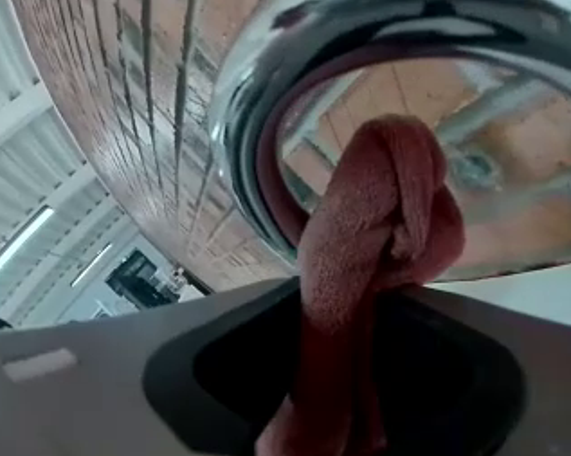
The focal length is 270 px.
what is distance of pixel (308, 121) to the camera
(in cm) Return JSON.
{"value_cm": 18.2}

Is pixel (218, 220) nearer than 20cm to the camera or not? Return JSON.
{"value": false}

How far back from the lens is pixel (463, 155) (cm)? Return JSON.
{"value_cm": 12.7}

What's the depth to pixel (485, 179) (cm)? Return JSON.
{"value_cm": 13.0}

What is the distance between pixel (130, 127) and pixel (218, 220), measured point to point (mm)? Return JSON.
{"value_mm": 257}

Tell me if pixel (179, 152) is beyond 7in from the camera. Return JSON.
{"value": true}

